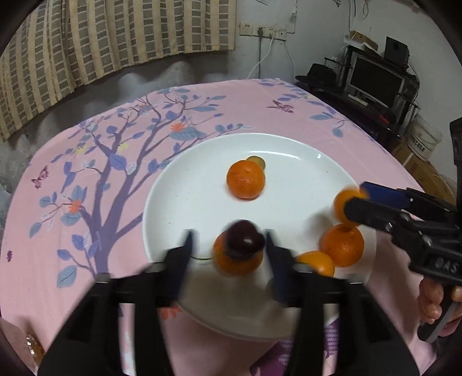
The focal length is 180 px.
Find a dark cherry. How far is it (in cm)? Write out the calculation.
Position in the image: (244, 240)
Opposite edges: (226, 254), (256, 228)
Apparent size = sqrt((256 - 226)**2 + (254 - 228)**2) = 40 px
Real size ~ 2.6 cm
Distance = focal length * real size / apparent size = 180 * 2.6 / 40 = 11.7 cm
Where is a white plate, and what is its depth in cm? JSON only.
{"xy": [190, 196], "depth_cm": 20.8}
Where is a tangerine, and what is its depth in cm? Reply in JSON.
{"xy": [344, 242], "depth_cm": 13.4}
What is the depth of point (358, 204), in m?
0.103
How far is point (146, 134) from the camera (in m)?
0.303
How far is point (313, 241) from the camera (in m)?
0.177
